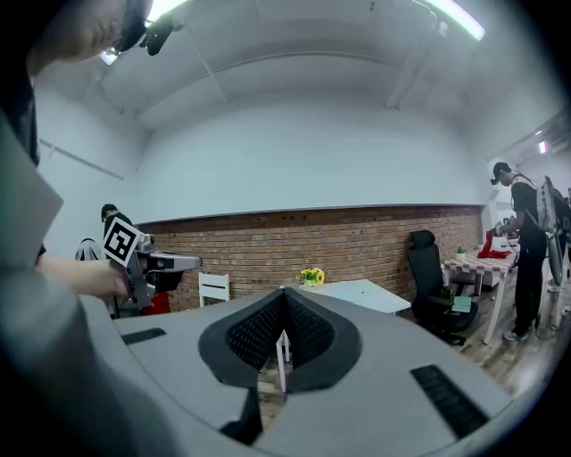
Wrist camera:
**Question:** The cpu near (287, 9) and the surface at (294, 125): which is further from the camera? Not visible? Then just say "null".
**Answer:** null

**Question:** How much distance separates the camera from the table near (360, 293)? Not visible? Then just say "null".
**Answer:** roughly 0.818 m

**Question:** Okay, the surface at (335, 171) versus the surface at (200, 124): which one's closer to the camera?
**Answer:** the surface at (335, 171)

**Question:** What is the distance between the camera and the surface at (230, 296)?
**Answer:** roughly 1.189 m

